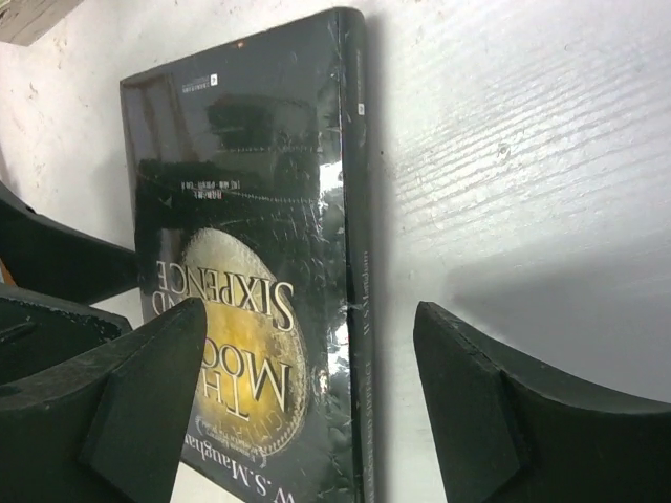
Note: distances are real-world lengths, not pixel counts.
what is distance between pixel (x=139, y=67) and pixel (x=457, y=143)
19.7 centimeters
What distance is there between pixel (x=74, y=445) and pixel (x=238, y=167)?
13.9 centimeters
Please report the distance between the lens and pixel (x=47, y=376).
8.0 centimeters
Where along the depth axis is pixel (x=546, y=176), counting from the camera?
13.7 centimeters
In three-dimensional space, how far apart are pixel (x=396, y=379) and pixel (x=546, y=176)?
9.4 centimeters
How much farther than pixel (x=238, y=167) is pixel (x=139, y=67) from the camera?
6.6 centimeters
